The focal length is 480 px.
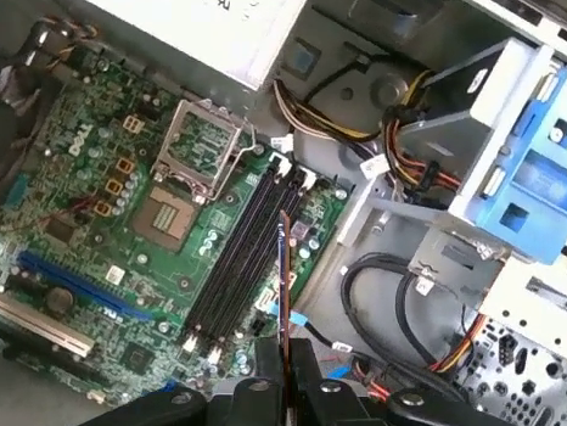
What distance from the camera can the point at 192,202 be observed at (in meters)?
0.363

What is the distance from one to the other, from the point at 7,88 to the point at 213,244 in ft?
0.582

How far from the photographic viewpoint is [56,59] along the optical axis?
313mm

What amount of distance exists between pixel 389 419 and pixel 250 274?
263 millimetres

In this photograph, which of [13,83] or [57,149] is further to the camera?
[57,149]

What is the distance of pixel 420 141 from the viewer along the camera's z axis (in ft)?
1.060

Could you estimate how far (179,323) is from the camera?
0.371 m

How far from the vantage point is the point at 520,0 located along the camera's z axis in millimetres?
218

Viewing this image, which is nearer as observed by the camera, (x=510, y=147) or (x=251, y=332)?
(x=510, y=147)

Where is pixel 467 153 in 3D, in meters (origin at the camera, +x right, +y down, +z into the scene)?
(0.110, -0.035, 0.295)

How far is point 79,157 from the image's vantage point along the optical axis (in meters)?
0.354

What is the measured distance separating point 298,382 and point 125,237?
267 mm

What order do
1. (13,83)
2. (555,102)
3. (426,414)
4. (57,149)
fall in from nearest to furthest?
(426,414) < (555,102) < (13,83) < (57,149)

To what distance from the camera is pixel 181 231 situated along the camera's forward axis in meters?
0.363

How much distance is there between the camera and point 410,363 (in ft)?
1.240

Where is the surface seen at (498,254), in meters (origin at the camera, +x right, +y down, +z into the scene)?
(0.111, 0.022, 0.255)
